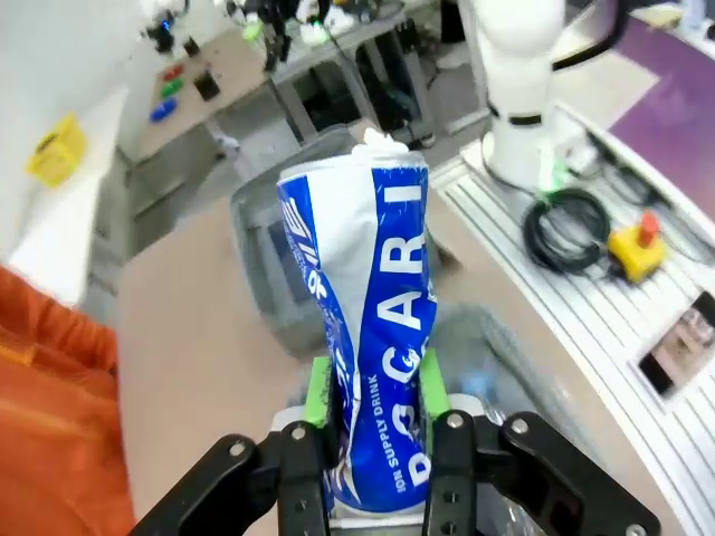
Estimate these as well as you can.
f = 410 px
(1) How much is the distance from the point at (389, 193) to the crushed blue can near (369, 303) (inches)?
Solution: 1.3 inches or so.
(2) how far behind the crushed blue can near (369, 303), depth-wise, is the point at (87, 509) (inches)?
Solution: 11.2 inches behind.
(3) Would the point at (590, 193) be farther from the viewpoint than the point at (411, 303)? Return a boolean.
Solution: True
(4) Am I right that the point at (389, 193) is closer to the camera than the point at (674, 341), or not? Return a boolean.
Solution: True
